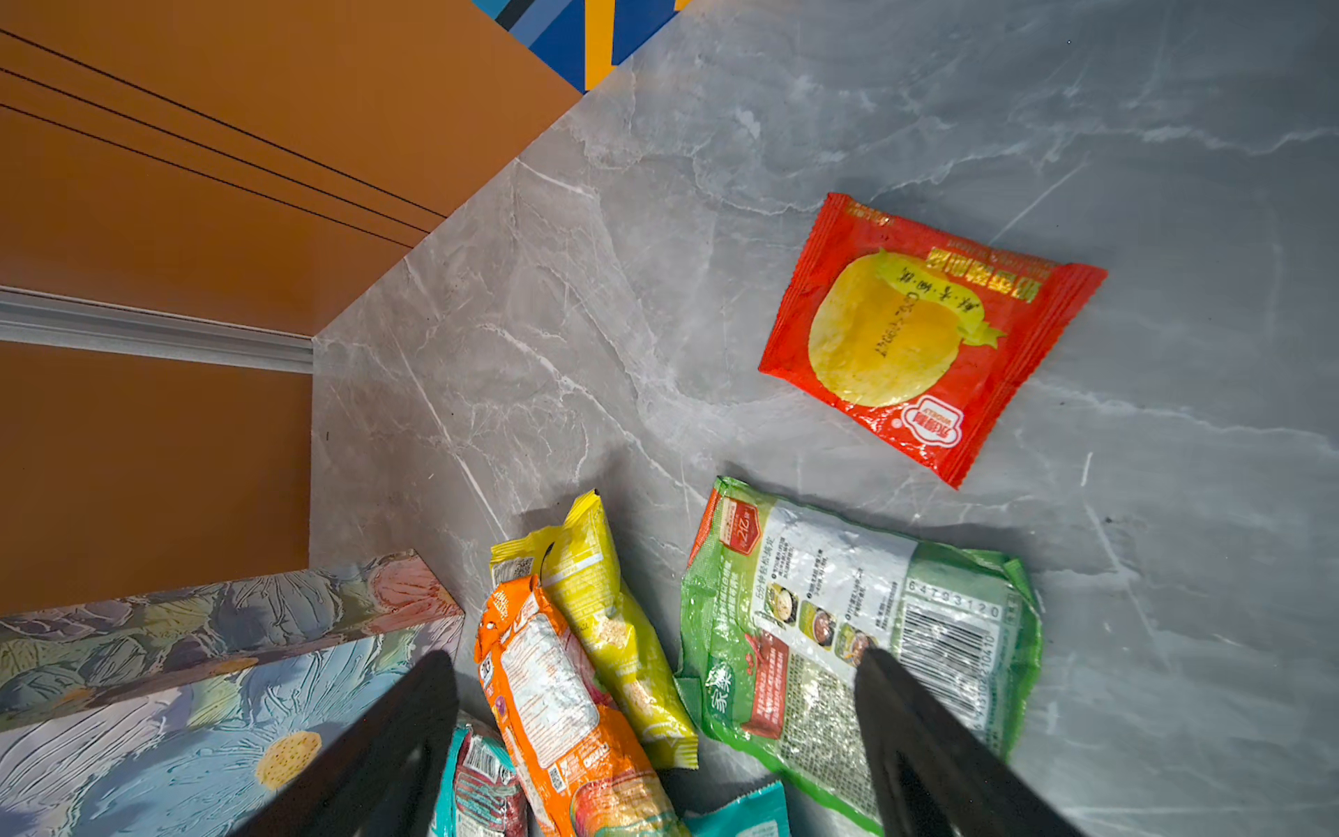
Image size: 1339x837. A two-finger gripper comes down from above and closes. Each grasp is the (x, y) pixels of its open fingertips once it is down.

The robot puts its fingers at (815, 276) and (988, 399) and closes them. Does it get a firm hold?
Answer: No

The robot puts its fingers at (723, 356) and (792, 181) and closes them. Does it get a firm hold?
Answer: No

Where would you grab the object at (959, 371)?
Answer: [[838, 425], [950, 225]]

